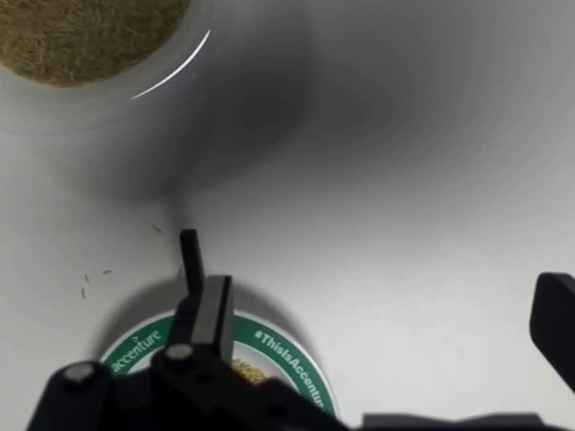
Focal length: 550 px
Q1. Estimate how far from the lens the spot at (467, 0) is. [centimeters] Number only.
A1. 36.7

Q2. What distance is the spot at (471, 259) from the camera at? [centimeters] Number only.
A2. 37.8

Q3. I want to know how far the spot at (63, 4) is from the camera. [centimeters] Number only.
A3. 35.6

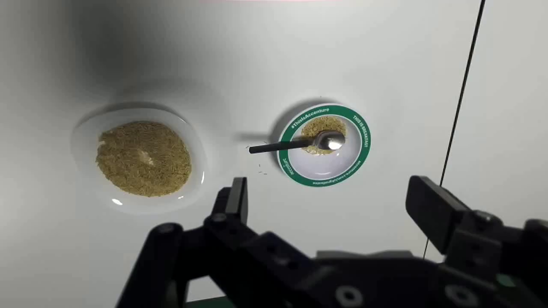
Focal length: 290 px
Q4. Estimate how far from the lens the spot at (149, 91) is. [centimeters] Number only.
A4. 47.3

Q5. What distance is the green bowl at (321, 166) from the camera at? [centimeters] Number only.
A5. 55.0

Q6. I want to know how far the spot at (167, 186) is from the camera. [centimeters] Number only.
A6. 54.2

